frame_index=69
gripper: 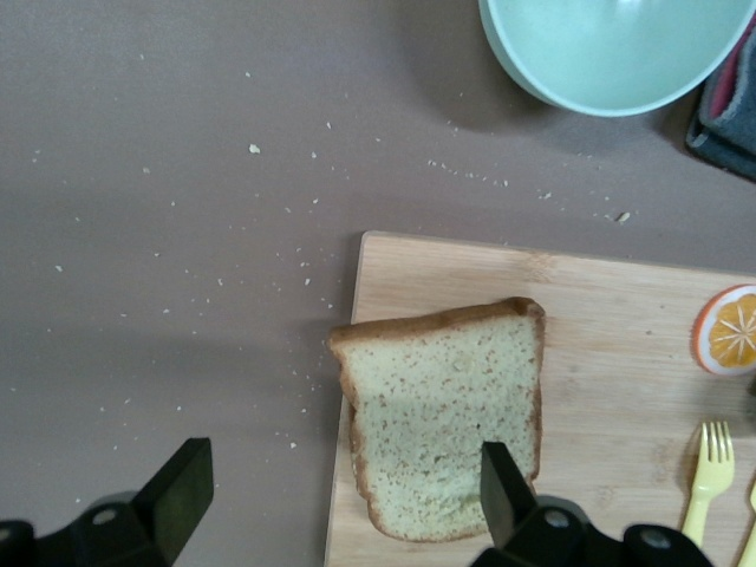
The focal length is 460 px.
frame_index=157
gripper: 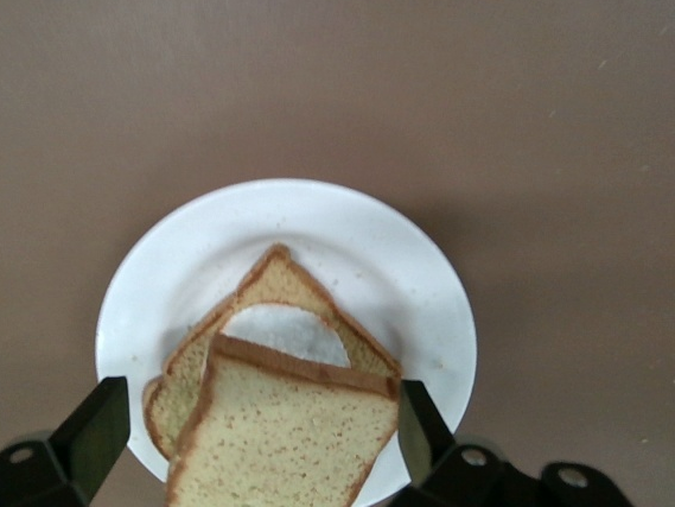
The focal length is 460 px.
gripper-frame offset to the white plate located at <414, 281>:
right 3 inches / up 1 inch / forward 4 inches
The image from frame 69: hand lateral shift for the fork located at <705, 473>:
right 9 inches
